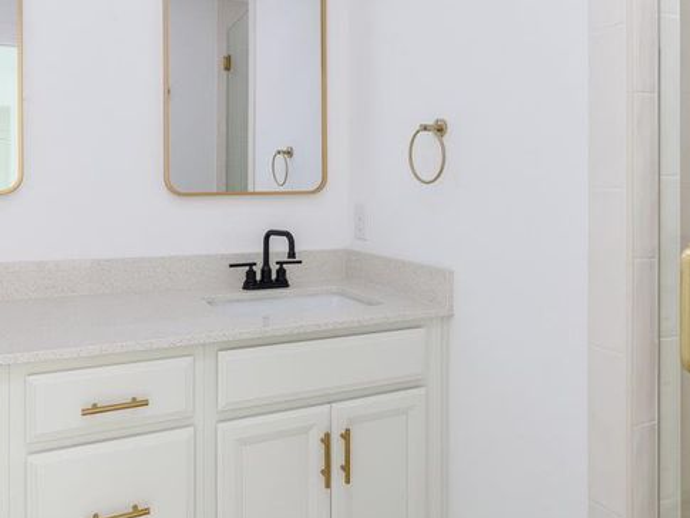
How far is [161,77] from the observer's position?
1.83 metres

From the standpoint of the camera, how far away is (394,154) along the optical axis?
1911 mm

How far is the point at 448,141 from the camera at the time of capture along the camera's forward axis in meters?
1.67

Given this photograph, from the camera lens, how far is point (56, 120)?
1683mm

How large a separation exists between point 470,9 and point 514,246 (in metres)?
0.65

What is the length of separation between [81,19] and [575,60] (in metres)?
1.42

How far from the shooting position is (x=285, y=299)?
1.95m

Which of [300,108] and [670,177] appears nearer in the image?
[670,177]

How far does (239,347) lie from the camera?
1429 millimetres

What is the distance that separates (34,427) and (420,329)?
1.00 meters

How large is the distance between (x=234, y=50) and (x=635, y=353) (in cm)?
149

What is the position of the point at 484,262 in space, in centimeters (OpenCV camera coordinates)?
(36, 0, 158)

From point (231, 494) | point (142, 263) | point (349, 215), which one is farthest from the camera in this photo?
point (349, 215)

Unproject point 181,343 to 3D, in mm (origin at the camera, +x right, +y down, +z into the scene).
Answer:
(-382, 193, 1335)

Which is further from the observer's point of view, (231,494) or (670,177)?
(231,494)

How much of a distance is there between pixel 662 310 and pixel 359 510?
90cm

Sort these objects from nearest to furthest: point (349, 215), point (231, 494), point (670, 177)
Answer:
point (670, 177) < point (231, 494) < point (349, 215)

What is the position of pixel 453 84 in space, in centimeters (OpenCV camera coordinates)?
(30, -49, 163)

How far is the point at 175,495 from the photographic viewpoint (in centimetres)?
139

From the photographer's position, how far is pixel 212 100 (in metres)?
1.91

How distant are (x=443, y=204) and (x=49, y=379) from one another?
3.67 ft

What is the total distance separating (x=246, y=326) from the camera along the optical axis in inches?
56.0

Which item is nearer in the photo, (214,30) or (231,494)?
(231,494)
